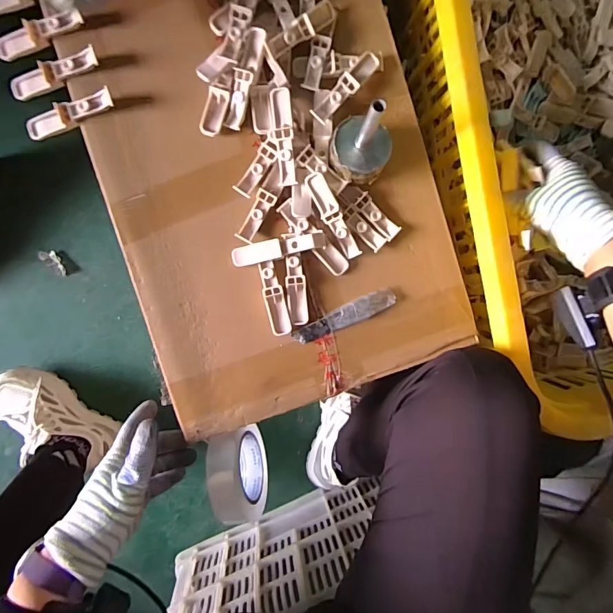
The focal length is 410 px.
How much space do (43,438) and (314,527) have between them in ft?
1.522

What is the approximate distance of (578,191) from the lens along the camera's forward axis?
16.01 inches

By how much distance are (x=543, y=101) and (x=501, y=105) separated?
59 mm

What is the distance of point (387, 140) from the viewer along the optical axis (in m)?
0.424

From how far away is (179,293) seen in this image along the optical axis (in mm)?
446

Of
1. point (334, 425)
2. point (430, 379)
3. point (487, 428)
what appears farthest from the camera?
point (334, 425)

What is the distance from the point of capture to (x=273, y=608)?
1.864ft

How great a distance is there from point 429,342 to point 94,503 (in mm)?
373

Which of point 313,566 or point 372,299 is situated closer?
point 372,299

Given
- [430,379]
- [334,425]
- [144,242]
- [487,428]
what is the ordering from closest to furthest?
1. [487,428]
2. [430,379]
3. [144,242]
4. [334,425]

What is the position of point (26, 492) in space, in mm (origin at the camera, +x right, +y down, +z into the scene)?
(-377, 250, 554)

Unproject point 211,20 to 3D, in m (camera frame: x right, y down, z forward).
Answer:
(-0.102, -0.307, 0.441)

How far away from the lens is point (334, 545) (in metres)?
0.642

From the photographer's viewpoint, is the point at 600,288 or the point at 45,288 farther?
the point at 45,288

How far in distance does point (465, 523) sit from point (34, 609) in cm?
36.9

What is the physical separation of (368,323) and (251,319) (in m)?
0.131

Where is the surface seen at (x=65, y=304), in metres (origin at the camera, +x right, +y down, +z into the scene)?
(-0.431, -0.003, 0.737)

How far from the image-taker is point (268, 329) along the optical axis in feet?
1.503

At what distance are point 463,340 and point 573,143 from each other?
0.367 meters

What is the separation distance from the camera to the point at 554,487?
73.5 cm

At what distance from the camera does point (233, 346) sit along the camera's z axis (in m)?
0.454

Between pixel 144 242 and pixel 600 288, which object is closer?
pixel 600 288

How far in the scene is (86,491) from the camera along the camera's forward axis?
38.1 cm
